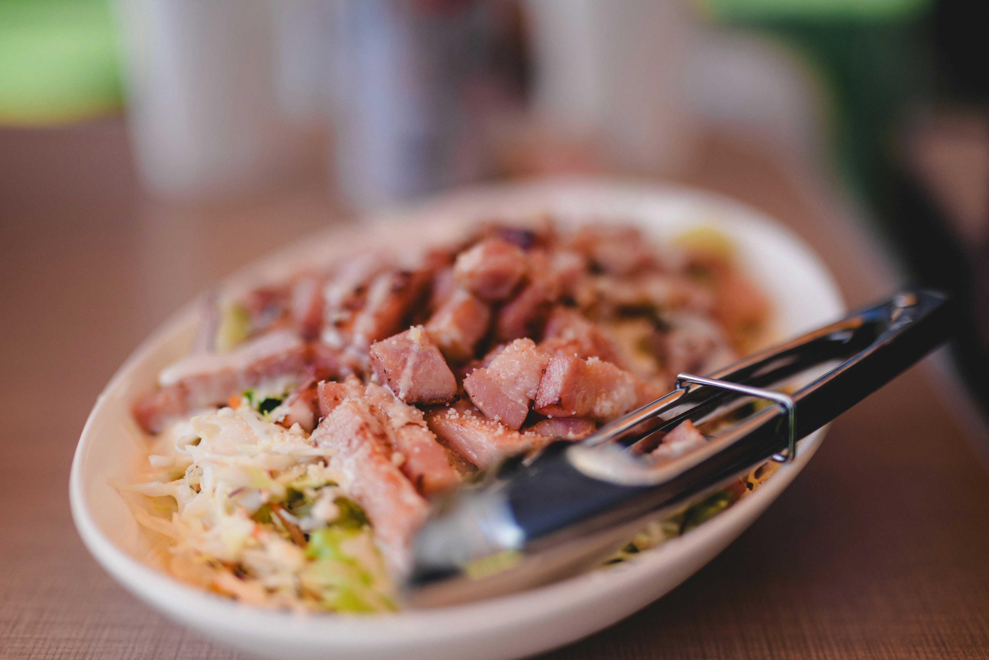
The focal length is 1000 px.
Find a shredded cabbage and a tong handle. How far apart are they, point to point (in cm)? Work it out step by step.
Shredded cabbage: pixel (260, 515), depth ≈ 30.9 cm
Tong handle: pixel (749, 376), depth ≈ 33.9 cm
Offset in the image plane ≈ 16.4 cm
Depth offset = 33.9 − 30.9 = 3.0 cm
Total distance = √(offset in the image plane² + depth offset²) = √(16.4² + 3.0²) = 16.7 cm
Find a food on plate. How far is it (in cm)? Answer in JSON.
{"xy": [415, 394], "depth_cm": 32.9}
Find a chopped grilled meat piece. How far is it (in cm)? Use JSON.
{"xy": [373, 478], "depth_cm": 29.3}
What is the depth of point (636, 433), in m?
0.307
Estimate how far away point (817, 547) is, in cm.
35.9
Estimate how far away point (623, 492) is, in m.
0.267
